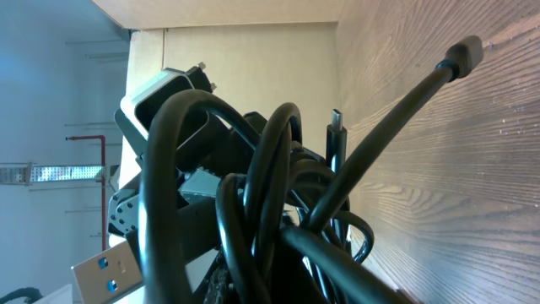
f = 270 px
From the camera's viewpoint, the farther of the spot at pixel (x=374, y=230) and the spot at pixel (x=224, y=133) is the spot at pixel (x=374, y=230).
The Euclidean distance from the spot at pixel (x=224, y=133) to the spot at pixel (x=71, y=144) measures 354.6 cm.
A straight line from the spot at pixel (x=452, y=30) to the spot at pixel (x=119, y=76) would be 342.2 cm long.
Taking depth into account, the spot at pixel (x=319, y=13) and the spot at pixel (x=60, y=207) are 311.8 cm apart.
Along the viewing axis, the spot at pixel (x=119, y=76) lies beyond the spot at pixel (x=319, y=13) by 220.5 cm.
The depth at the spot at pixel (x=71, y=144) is 302.0 cm.
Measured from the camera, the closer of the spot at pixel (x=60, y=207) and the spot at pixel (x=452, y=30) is the spot at pixel (x=452, y=30).
